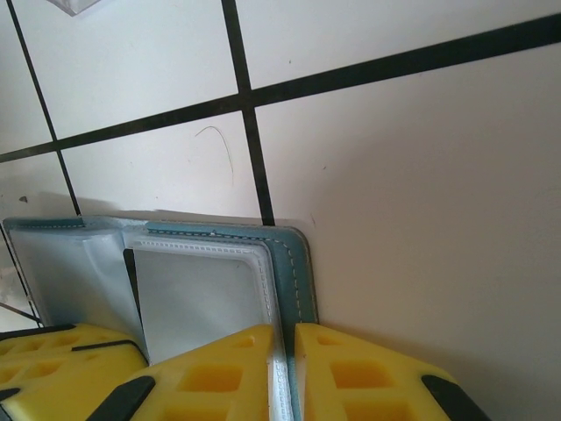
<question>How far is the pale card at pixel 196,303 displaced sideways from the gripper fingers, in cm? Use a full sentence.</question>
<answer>For the fingers to line up with the pale card at pixel 196,303, the hand should shift 2.7 centimetres left.</answer>
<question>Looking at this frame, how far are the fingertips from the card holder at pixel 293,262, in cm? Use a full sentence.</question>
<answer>The straight-line distance between the gripper tips and the card holder at pixel 293,262 is 2.4 centimetres.</answer>
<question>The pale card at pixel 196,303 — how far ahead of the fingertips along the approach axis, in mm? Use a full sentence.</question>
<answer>Along where the gripper points, the separation between its tips and the pale card at pixel 196,303 is 11 millimetres.</answer>
